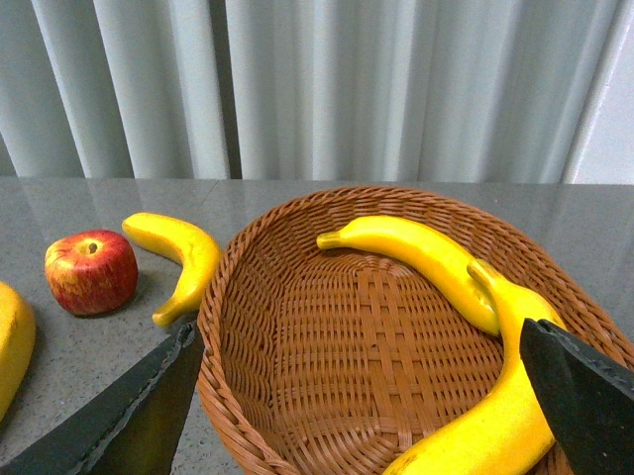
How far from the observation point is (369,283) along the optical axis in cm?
36.1

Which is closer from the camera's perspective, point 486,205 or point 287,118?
point 486,205

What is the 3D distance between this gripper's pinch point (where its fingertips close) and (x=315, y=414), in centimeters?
16.5

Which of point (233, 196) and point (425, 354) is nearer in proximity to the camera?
point (425, 354)

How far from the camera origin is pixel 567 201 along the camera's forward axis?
1.851 feet

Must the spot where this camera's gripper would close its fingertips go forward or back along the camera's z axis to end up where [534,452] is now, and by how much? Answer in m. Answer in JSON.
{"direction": "forward", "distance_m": 0.087}

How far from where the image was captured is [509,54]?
0.544 m

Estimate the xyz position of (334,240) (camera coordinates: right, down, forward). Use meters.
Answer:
(0.016, -0.001, 0.387)

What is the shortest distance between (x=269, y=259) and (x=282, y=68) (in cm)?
35.0

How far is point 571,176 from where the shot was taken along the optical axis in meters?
0.624

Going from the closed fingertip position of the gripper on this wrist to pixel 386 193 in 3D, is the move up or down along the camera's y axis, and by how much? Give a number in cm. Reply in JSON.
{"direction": "up", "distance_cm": 7.3}

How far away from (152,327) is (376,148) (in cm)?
44.4

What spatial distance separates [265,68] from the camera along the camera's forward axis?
0.566 meters

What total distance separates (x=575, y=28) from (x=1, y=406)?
0.736 m

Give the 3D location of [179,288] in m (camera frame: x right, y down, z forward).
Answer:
(-0.116, 0.039, 0.330)

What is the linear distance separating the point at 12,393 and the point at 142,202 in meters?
0.332

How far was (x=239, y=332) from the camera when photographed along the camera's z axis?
266 mm

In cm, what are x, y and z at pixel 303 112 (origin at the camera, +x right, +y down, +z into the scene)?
(-2.2, -19.9, 60.3)

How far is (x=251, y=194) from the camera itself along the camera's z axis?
57.3 centimetres

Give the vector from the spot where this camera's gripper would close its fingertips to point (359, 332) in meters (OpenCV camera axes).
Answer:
(0.024, 0.047, 0.207)

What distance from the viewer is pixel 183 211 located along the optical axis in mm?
525

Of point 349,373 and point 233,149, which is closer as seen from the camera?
point 349,373

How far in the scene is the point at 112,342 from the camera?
0.311 metres

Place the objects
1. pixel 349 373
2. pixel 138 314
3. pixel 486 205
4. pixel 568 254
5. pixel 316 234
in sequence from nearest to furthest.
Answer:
pixel 349 373, pixel 138 314, pixel 316 234, pixel 568 254, pixel 486 205

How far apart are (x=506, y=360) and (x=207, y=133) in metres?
0.515

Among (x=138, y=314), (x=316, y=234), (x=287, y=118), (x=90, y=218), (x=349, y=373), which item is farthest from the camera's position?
(x=287, y=118)

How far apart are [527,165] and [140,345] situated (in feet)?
2.028
